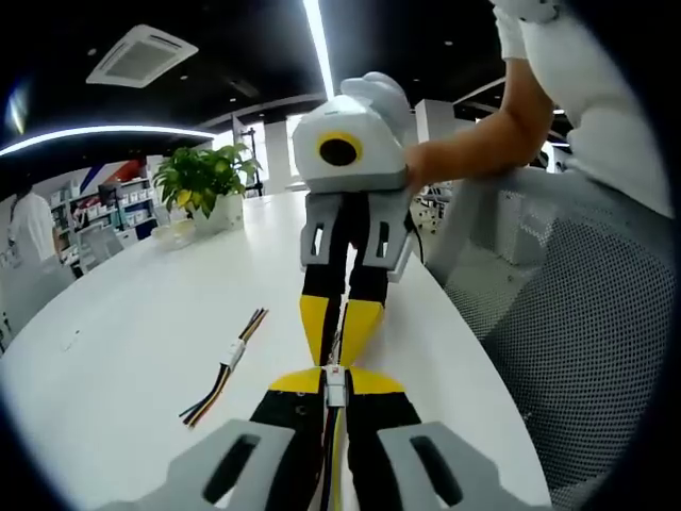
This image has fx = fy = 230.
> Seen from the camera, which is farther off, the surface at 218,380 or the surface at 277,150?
I'd go with the surface at 277,150.
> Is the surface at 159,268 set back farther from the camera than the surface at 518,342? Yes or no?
Yes.
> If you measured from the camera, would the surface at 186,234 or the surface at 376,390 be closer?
the surface at 376,390
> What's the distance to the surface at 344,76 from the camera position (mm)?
Estimated at 3070 millimetres.
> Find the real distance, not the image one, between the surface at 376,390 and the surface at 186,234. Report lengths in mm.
They're about 737 millimetres apart.
